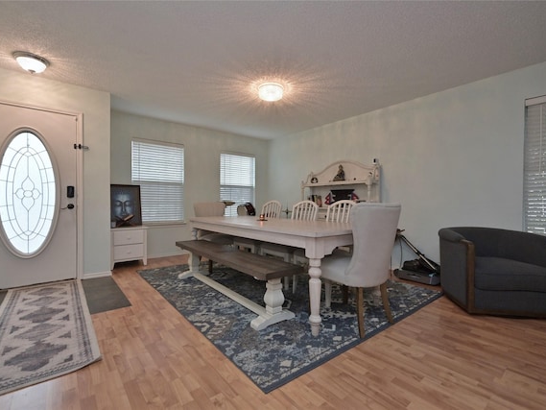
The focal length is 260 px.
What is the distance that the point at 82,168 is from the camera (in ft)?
11.4

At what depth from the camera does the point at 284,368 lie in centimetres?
166

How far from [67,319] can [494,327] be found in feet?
12.3

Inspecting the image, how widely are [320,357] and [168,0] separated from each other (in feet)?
9.16

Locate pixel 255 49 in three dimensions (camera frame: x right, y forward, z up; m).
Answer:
(-0.17, 2.59, 1.54)

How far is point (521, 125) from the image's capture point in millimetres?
3029

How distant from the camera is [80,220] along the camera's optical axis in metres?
3.45

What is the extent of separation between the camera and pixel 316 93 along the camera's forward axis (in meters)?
3.65

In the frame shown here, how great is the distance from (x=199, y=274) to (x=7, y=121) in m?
2.93

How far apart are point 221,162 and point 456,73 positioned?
4.31 meters

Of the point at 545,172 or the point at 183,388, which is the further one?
the point at 545,172

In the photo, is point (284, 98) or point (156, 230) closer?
point (284, 98)

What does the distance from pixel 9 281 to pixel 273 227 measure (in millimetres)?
3255

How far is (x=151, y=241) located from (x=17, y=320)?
2565 mm

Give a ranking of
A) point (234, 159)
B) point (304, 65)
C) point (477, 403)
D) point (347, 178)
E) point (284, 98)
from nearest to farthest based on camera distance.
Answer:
point (477, 403), point (304, 65), point (284, 98), point (347, 178), point (234, 159)

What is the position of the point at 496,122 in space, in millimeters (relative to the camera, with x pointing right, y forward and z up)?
(2684, 3200, 991)

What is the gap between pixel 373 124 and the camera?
14.5 ft

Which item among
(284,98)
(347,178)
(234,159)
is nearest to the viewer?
(284,98)

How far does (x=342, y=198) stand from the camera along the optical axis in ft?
15.8

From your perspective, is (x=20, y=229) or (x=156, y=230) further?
(x=156, y=230)

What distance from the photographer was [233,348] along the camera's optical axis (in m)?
1.89

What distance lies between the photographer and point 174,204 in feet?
16.9

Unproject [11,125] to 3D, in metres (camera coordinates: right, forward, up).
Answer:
(-3.12, 3.05, 0.95)
